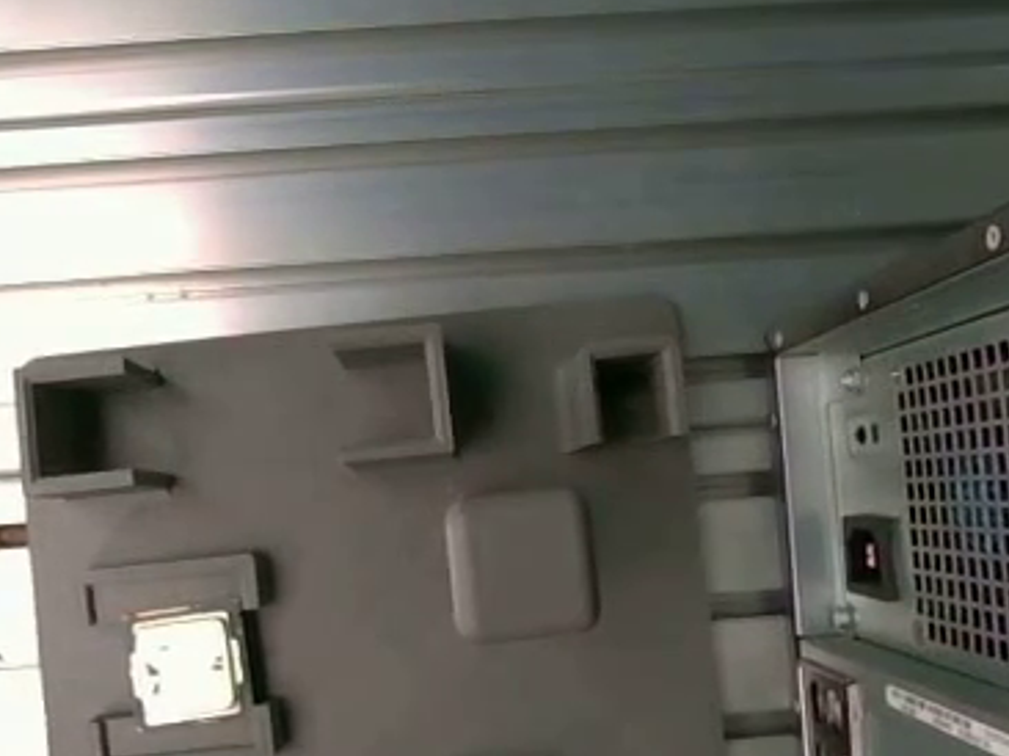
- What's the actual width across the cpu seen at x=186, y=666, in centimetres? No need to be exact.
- 4 cm
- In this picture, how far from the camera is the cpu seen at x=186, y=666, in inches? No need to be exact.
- 13 in
